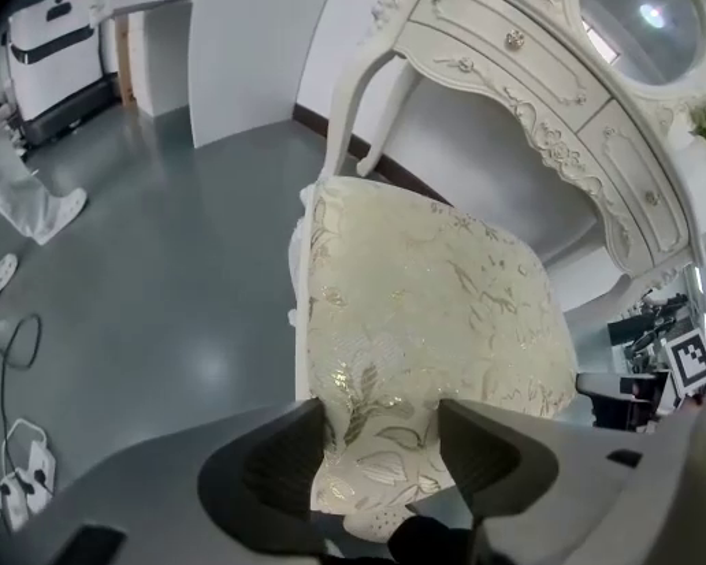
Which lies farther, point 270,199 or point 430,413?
point 270,199

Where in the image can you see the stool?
(431,293)

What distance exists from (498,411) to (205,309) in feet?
2.006

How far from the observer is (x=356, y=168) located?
2.724 ft

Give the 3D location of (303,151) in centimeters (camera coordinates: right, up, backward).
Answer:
(-22.2, 55.7, -81.2)

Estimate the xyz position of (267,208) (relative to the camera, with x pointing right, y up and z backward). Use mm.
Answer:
(-282, 242, -654)

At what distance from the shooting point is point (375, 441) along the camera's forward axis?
8.0 centimetres

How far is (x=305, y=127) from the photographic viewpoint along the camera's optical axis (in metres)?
0.893

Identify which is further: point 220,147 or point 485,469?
point 220,147

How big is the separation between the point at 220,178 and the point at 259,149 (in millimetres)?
216

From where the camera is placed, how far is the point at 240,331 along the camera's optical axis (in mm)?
486

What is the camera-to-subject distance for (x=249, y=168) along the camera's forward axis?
71.1 centimetres

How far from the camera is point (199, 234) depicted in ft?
1.854

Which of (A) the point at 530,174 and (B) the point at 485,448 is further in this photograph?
(A) the point at 530,174

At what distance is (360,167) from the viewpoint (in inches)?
31.48

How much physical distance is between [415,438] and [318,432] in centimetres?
4.7

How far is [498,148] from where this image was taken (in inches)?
21.07

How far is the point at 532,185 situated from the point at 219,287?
1.060 metres
